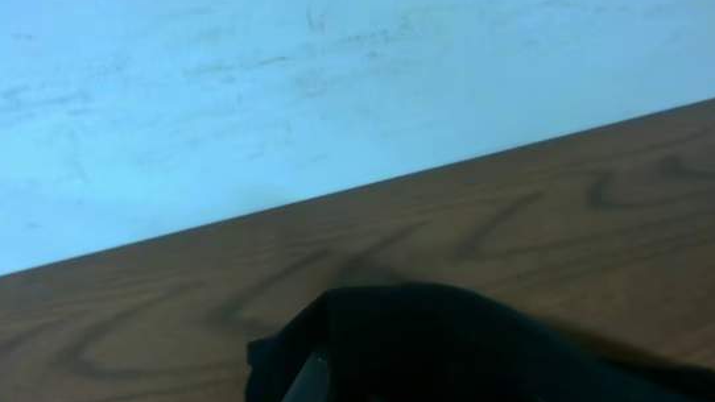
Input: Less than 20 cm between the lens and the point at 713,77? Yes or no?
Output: no
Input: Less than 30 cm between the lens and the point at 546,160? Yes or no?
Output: no
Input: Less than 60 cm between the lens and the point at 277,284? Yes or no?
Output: yes
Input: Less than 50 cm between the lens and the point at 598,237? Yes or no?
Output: yes
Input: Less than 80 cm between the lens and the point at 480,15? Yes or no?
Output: yes
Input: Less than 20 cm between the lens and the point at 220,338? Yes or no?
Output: no
